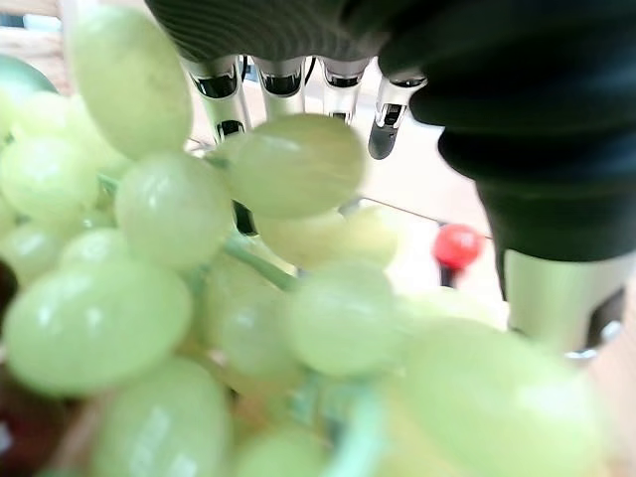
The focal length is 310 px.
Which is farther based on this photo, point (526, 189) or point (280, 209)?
point (280, 209)

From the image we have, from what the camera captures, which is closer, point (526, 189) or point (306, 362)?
point (526, 189)

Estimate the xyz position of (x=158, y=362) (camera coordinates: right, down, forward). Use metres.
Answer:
(-0.038, 0.024, 0.072)

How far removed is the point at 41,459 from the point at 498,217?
101mm

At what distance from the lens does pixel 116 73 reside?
8.0cm

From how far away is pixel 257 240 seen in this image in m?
0.111

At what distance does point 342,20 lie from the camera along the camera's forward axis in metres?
0.056

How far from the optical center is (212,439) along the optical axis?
0.069 metres

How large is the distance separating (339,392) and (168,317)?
46 mm

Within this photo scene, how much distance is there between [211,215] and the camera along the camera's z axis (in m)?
0.079

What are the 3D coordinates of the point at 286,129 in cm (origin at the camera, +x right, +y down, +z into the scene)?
(-1.0, -3.4, 8.4)

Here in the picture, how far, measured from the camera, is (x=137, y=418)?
64 mm

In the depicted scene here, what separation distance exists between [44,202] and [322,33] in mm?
102

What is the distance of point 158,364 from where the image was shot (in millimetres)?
72

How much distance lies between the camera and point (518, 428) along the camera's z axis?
0.069m

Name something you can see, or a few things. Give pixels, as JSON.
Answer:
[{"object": "red fruit", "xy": [457, 243]}, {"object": "green grapes", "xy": [150, 209]}]

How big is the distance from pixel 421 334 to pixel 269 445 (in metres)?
0.046
